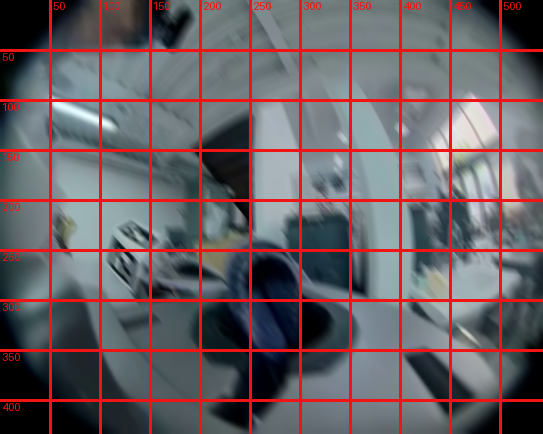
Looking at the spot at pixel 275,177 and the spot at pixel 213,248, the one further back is the spot at pixel 275,177.
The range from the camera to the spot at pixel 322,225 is 1.0 m.
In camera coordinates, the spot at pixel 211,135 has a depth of 1.8 m.
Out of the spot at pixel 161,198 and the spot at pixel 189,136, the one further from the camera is the spot at pixel 161,198.
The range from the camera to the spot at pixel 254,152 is 1.2 m.
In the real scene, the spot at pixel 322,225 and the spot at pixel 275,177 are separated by 0.8 m, point to point.
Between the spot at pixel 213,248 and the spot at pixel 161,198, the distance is 2.9 m.
